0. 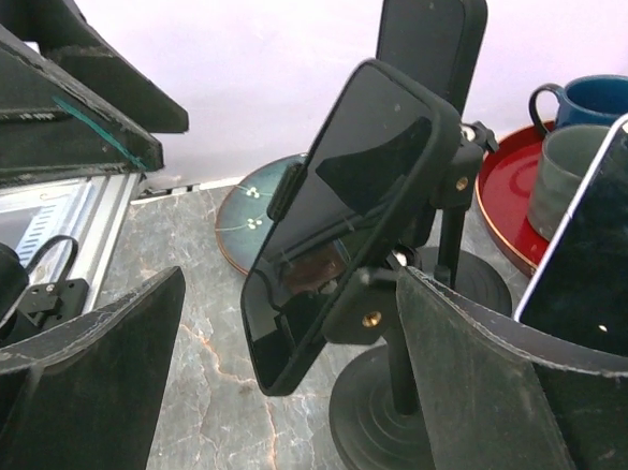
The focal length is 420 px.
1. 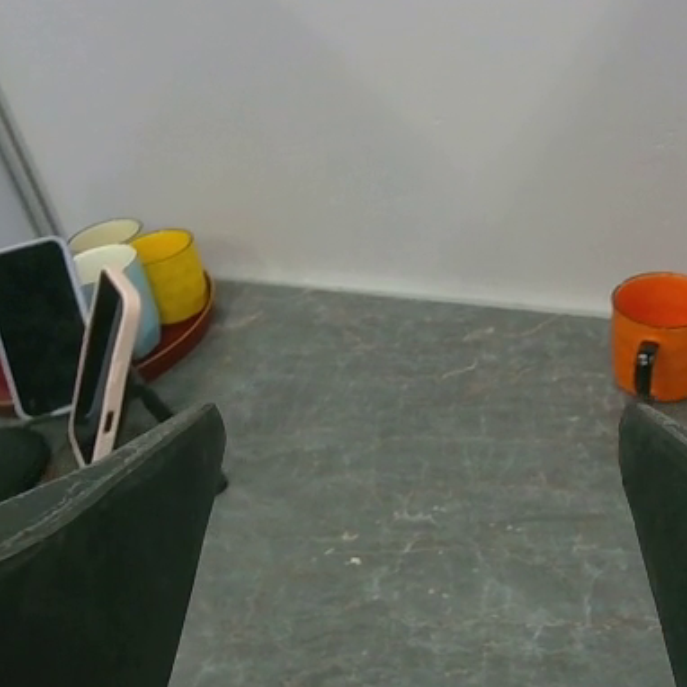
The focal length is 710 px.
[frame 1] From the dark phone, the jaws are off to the right as seen in the photo.
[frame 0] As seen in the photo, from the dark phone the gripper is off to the left.
